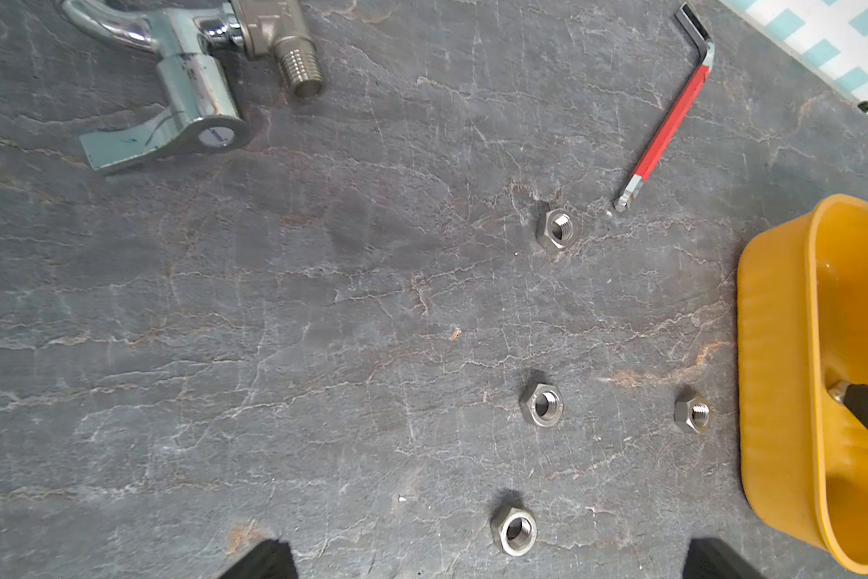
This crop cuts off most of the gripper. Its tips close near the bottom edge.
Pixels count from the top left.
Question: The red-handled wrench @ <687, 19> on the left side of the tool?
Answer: no

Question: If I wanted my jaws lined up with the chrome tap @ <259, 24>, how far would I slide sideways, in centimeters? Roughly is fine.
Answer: left: 11 cm

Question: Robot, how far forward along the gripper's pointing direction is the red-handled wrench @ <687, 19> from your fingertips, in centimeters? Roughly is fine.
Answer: approx. 35 cm

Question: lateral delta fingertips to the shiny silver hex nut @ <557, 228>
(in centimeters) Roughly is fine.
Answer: right: 5 cm

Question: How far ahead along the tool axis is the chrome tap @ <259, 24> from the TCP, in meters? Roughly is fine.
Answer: approx. 0.18 m

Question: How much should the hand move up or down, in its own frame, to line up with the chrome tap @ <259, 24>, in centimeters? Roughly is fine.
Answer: up: 12 cm

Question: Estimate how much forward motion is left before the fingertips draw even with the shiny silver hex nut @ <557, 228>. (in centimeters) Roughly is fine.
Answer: approx. 21 cm

